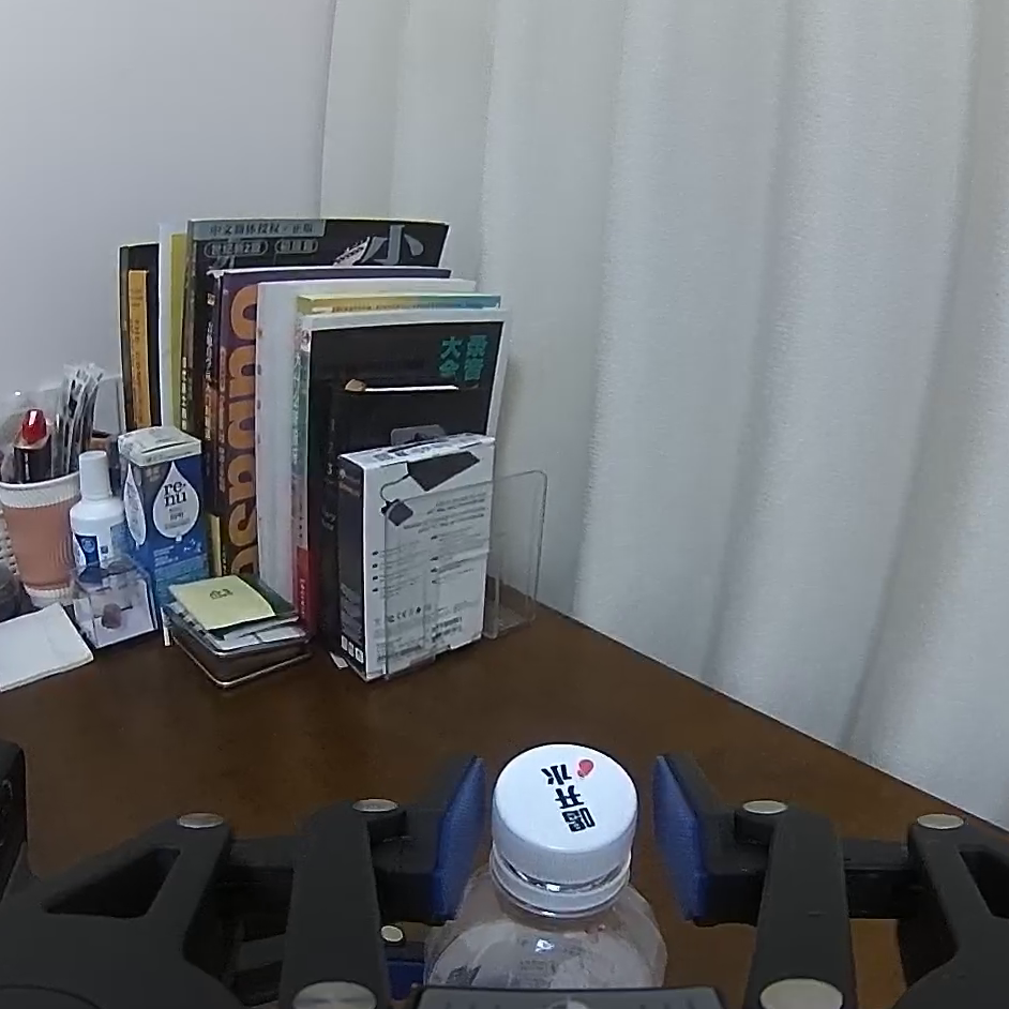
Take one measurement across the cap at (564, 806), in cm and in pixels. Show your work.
Actual span ≈ 2.9 cm
Edges: (560, 914), (567, 744)
Span in the image = √((567 - 560)² + (914 - 744)²) = 170 px
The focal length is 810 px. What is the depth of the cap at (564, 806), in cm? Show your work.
Distance = focal length × actual span / span in the image = 810 × 2.9 / 170 = 13.8 cm
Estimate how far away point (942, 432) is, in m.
0.43
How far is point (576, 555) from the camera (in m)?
0.63
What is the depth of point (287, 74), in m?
0.68
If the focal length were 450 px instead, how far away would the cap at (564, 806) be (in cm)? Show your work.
Distance = focal length × actual span / span in the image = 450 × 2.9 / 170 = 7.7 cm
